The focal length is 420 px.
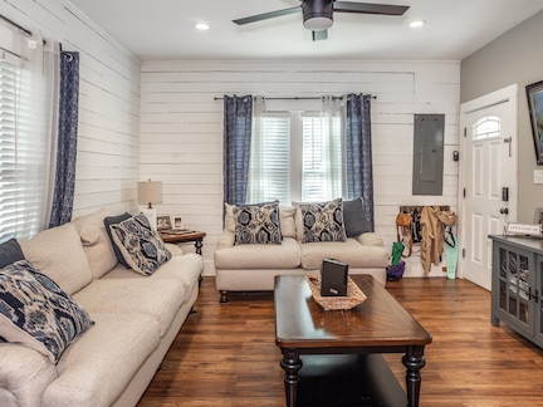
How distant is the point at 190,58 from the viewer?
5.09 metres

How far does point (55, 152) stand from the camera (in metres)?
3.19

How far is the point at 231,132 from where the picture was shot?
507 centimetres

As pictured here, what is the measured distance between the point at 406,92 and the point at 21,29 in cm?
398

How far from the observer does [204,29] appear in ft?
13.3

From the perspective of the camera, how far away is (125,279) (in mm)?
3112

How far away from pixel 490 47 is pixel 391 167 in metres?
1.71

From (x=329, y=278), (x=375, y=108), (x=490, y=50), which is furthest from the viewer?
(x=375, y=108)

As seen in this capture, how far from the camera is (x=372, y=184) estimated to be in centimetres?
502

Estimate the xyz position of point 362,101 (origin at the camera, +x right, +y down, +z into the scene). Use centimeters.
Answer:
(111, -124, 496)

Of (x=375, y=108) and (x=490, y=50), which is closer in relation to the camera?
(x=490, y=50)

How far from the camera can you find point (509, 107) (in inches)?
153

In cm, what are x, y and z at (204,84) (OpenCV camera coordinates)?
(-82, -148, 523)

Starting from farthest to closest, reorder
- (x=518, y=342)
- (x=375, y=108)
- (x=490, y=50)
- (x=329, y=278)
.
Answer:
(x=375, y=108) > (x=490, y=50) > (x=518, y=342) > (x=329, y=278)

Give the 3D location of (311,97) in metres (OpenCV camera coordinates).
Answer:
(0.50, -1.32, 5.12)

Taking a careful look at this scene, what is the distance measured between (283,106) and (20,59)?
292cm

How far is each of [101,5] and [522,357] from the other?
4270mm

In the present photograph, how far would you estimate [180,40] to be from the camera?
4426mm

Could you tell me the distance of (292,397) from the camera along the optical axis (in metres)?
2.05

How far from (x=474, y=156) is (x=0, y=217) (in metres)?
4.51

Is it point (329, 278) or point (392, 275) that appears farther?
point (392, 275)

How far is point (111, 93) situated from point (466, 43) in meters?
3.78

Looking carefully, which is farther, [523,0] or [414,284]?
[414,284]
